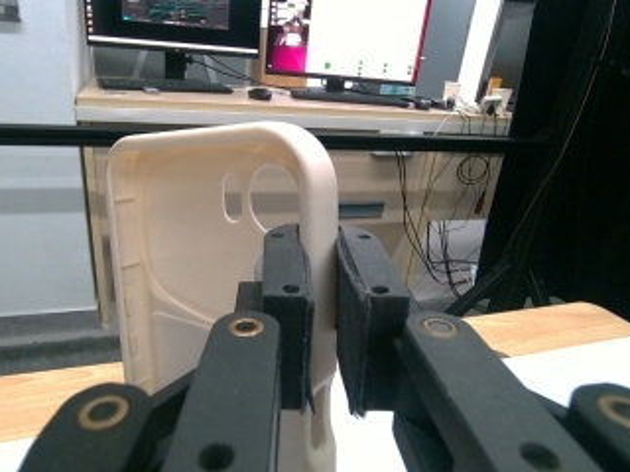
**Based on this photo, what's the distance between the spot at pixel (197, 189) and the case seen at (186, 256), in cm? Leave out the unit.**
2.4

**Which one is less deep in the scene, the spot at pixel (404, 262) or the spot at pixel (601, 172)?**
spot at pixel (601, 172)

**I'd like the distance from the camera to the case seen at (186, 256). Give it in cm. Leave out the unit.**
13.6

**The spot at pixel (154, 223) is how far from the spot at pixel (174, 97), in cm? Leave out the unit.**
126.7

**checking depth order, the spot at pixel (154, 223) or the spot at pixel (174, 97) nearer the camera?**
spot at pixel (154, 223)

